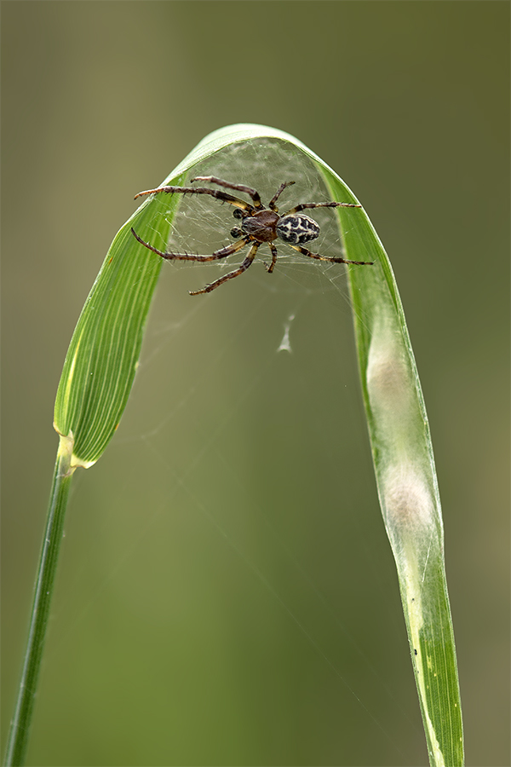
What does the spider at (254,227) measure lengthwise?
A. 0.023 m
B. 0.011 m
=> A
Estimate the distance from the camera to the spider at (254,227).
A. 0.066 m
B. 0.034 m
=> A
